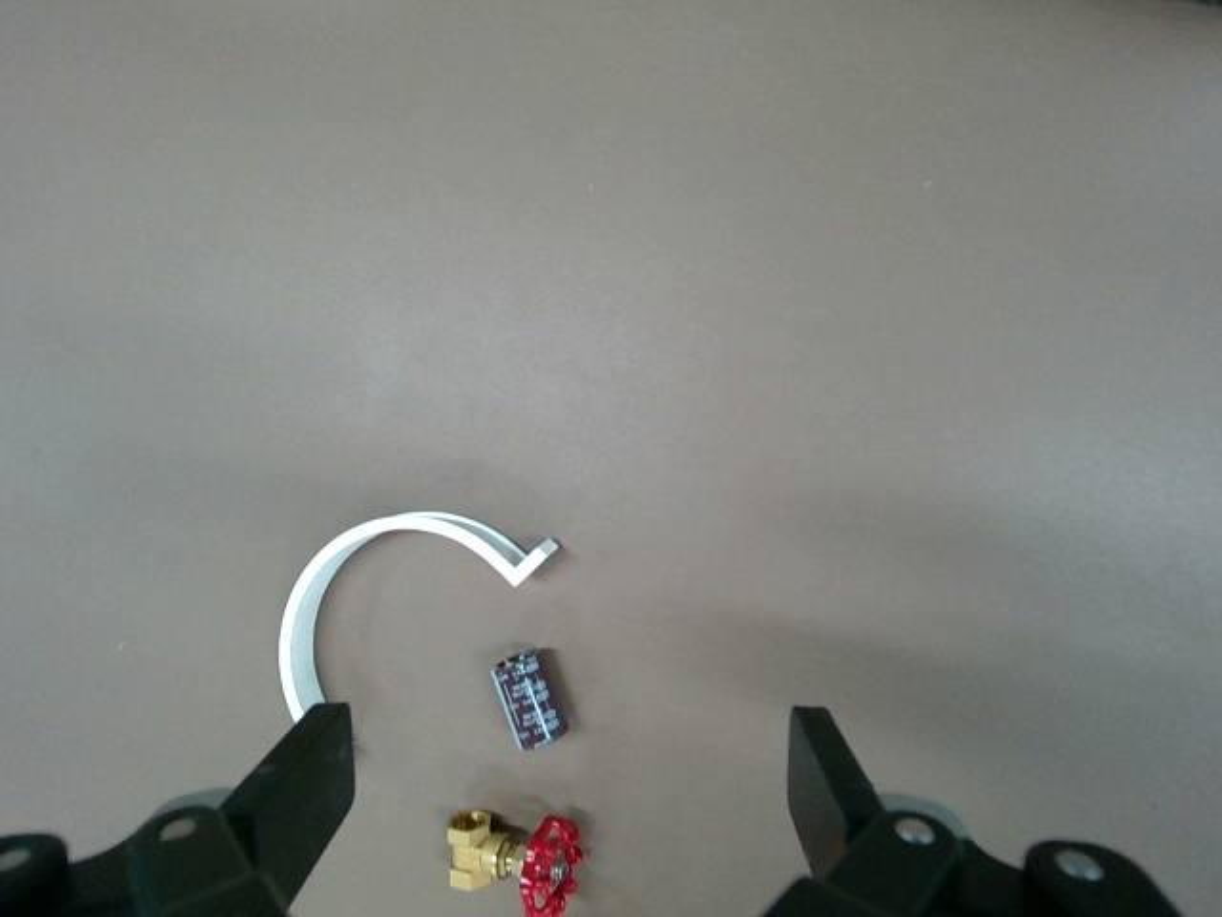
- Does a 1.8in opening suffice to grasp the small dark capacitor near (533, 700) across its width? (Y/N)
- Y
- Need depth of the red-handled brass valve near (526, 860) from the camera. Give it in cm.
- 38.0cm
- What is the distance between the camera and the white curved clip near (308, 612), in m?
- 0.429m
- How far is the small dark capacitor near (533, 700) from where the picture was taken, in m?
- 0.395m
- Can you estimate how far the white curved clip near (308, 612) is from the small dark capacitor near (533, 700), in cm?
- 14.5cm
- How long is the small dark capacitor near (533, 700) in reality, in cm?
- 4.9cm
